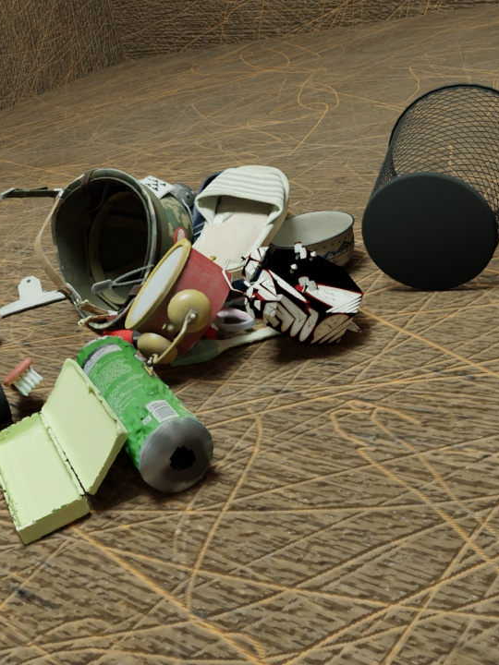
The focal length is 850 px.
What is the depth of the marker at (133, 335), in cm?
101.0
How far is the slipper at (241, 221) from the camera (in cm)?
107.8
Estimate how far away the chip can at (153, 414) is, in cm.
81.9
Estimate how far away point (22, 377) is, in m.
0.945
